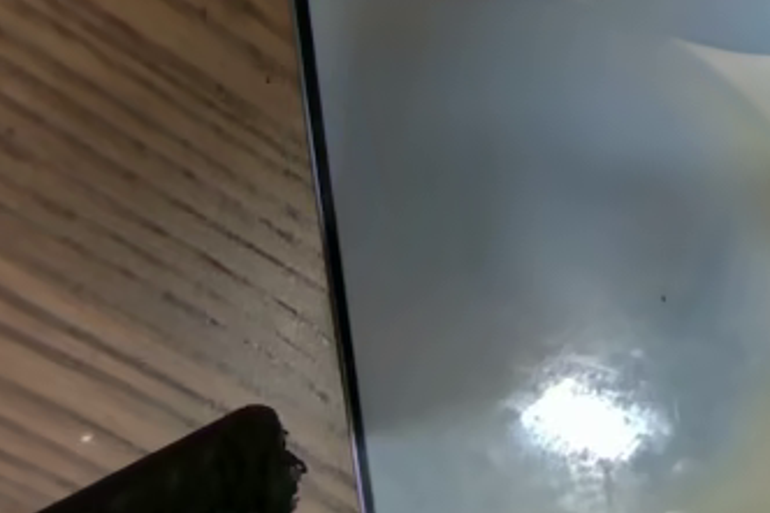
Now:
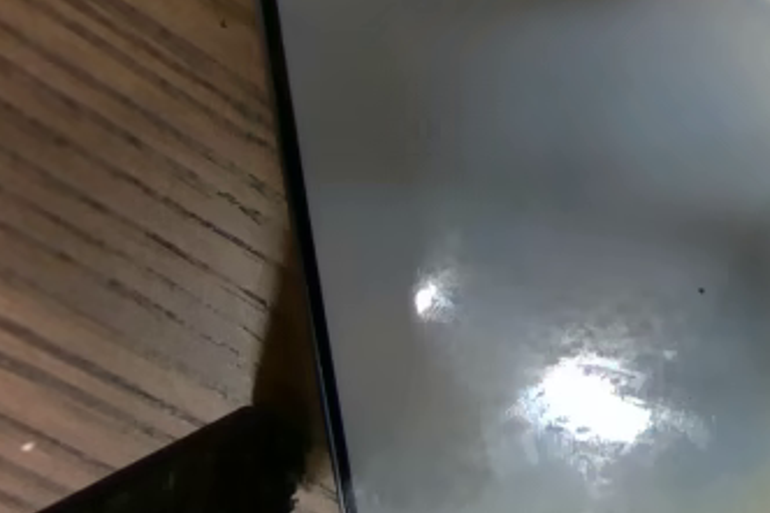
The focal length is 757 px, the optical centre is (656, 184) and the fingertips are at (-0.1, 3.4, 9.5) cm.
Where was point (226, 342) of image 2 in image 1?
[262, 346]
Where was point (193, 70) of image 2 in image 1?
[241, 118]
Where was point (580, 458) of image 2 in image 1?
[564, 444]
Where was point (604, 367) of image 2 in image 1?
[583, 364]
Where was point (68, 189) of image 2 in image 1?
[133, 215]
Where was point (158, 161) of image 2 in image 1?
[210, 192]
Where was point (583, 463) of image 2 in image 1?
[566, 447]
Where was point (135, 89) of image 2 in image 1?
[193, 133]
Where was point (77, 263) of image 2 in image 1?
[138, 278]
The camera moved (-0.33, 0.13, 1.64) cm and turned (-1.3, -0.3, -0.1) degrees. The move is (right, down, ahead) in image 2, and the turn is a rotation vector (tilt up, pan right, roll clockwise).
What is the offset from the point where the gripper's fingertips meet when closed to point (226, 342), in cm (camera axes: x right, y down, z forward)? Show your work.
Match in image 1: (262, 346)
Lens distortion: small
With the camera's turn undone = (262, 346) rotated by (1.3, 0.3, 0.1) degrees = (269, 327)
Shift in x = 269 - 226 = 43 px
Pixels from centre = 269 - 656 = -387 px
Depth = (focal length * move right - pixels from centre * move ahead) / shift = (757 * (-0.33) - (-387) * 1.64) / 43 = (-249.81 - (-634.68)) / 43 = 384.87 / 43 = 9.0 cm
Right of the camera = (x - centre x) * depth / focal length = (226 - 656) * 9.0 / 757 = -5.1 cm
Down from the camera = (y - centre y) * depth / focal length = (342 - 184) * 9.0 / 757 = 1.9 cm
From the fingertips = (right, down, depth) - fingertips = (-5.1, 1.9, 9.0) - (-0.1, 3.4, 9.5) = (-5.0, -1.5, -0.5) cm
Between the fingers? no
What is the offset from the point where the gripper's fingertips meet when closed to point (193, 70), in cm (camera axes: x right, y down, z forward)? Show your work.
Match in image 1: (241, 118)
Lens distortion: small
With the camera's turn undone = (241, 118) rotated by (1.3, 0.3, 0.1) degrees = (245, 100)
Shift in x = 245 - 193 = 52 px
Pixels from centre = 245 - 656 = -411 px
Depth = (focal length * move right - pixels from centre * move ahead) / shift = (757 * (-0.33) - (-411) * 1.64) / 52 = (-249.81 - (-674.04)) / 52 = 424.23 / 52 = 8.2 cm
Right of the camera = (x - centre x) * depth / focal length = (193 - 656) * 8.2 / 757 = -5.0 cm
Down from the camera = (y - centre y) * depth / focal length = (70 - 184) * 8.2 / 757 = -1.2 cm
From the fingertips = (right, down, depth) - fingertips = (-5.0, -1.2, 8.2) - (-0.1, 3.4, 9.5) = (-4.9, -4.6, -1.3) cm
Between the fingers? no
